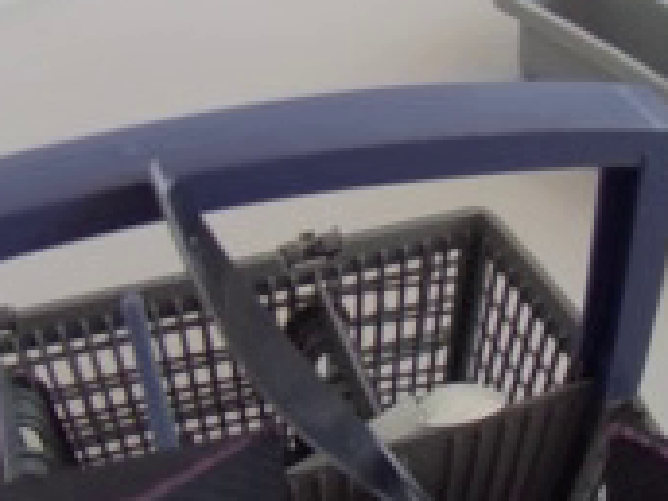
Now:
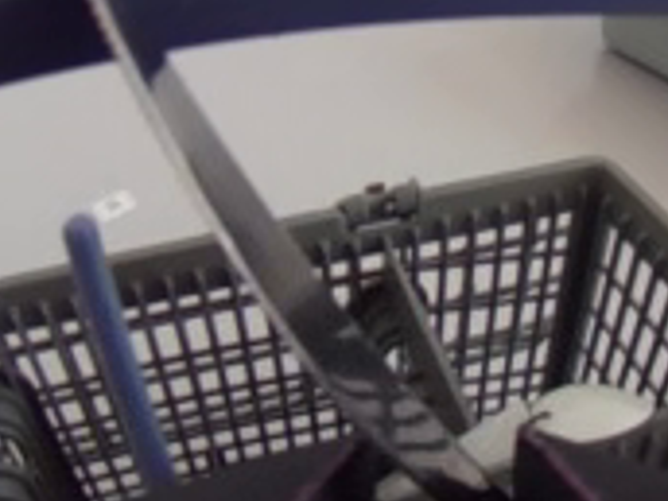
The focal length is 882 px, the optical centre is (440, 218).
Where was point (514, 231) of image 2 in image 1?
[414, 263]
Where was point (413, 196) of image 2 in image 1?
[336, 241]
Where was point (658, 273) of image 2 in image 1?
[523, 297]
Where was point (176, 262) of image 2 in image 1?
[161, 293]
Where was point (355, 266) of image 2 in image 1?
[292, 293]
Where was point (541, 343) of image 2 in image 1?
[441, 348]
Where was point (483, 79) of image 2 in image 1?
hidden
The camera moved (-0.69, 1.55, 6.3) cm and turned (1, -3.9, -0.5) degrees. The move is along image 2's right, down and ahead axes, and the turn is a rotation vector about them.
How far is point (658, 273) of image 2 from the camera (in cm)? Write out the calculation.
Match in image 1: (523, 297)
Lens distortion: small
With the camera's turn undone = (523, 297) rotated by (-1, 3.9, 0.5) degrees = (583, 314)
Parallax in x = 583 − 658 = -75 px
Pixels from centre = 583 − 440 = 143 px
Depth = (focal length × move right − pixels from centre × move ahead) / parallax = (882 × (-0.69) − 143 × 6.3) / (-75) = (-608.58 − 900.9) / (-75) = -1509.48 / (-75) = 20.1 cm
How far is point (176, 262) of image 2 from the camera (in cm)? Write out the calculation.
Match in image 1: (161, 293)
Lens distortion: too large to triangulate
Depth ≈ 18.7 cm
